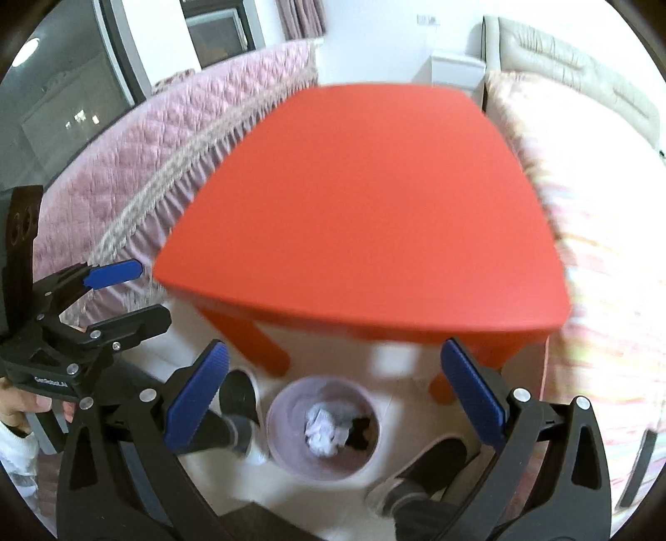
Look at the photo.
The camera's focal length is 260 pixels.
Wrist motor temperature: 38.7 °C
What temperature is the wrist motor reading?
The wrist motor is reading 38.7 °C.

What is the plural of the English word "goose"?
Geese

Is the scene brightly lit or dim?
The scene is brightly lit, with the right side looking washed out.

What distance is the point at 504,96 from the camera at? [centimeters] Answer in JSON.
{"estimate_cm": 71.1}

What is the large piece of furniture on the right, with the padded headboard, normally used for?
Sleeping on

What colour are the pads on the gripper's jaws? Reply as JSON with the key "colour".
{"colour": "blue"}

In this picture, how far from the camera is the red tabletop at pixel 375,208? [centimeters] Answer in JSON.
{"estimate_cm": 28.8}

